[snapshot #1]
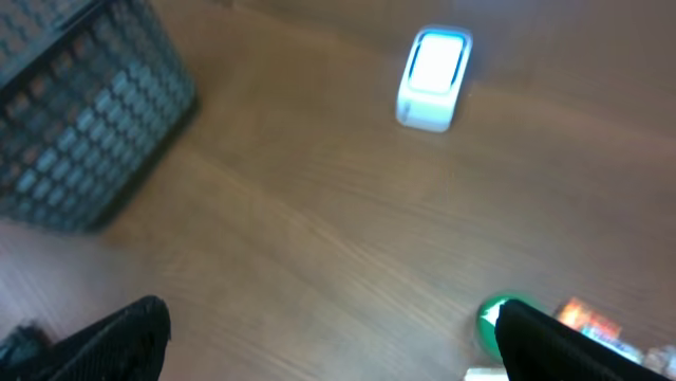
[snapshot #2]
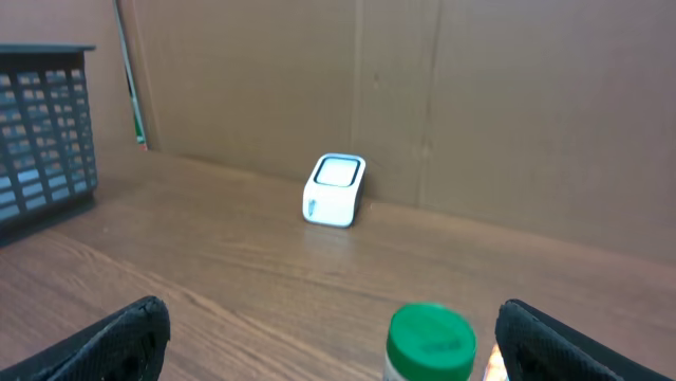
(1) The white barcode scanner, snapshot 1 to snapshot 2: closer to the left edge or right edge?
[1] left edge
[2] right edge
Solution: [1] left edge
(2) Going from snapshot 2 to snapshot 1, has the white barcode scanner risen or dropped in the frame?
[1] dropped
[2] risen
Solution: [2] risen
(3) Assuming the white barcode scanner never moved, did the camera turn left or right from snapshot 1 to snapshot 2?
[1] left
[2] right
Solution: [2] right
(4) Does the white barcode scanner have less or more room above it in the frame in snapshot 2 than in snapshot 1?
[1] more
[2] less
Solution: [1] more
